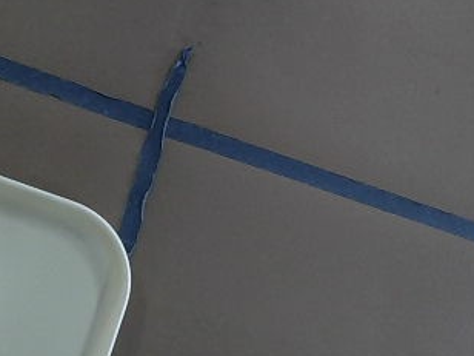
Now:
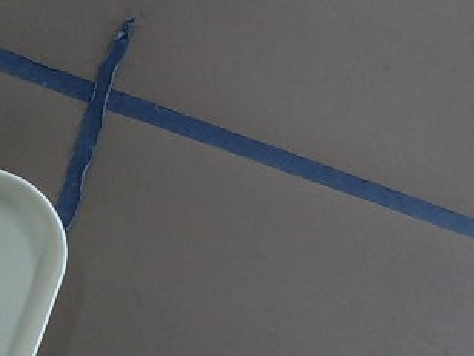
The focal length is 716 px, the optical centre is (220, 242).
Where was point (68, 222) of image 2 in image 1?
[130, 249]
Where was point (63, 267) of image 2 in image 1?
[127, 293]
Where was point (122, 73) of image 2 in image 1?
[180, 101]
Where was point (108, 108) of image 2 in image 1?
[167, 136]
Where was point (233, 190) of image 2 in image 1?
[289, 214]
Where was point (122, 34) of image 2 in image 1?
[180, 63]
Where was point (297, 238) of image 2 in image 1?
[352, 261]
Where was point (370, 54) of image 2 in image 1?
[421, 78]
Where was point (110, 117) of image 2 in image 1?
[169, 145]
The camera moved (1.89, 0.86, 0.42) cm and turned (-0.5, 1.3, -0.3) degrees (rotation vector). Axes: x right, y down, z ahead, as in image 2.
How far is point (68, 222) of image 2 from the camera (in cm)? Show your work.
Same point in image 1: (130, 249)
Lens distortion: small
With the camera's turn undone = (130, 249) rotated by (0.5, -1.3, 0.3) degrees = (113, 242)
Shift in x = 113 − 68 = 45 px
Pixels from centre = 113 − 220 = -107 px
Depth = (focal length × move right − pixels from centre × move ahead) ÷ shift = (716 × 1.89 − (-107) × 0.42) ÷ 45 = (1353.24 − (-44.94)) ÷ 45 = 1398.18 ÷ 45 = 31.1 cm
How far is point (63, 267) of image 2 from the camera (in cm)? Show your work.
Same point in image 1: (127, 293)
Lens distortion: small
With the camera's turn undone = (127, 293) rotated by (0.5, -1.3, 0.3) degrees = (110, 286)
Shift in x = 110 − 63 = 47 px
Pixels from centre = 110 − 220 = -110 px
Depth = (focal length × move right − pixels from centre × move ahead) ÷ shift = (716 × 1.89 − (-110) × 0.42) ÷ 47 = (1353.24 − (-46.2)) ÷ 47 = 1399.44 ÷ 47 = 29.8 cm
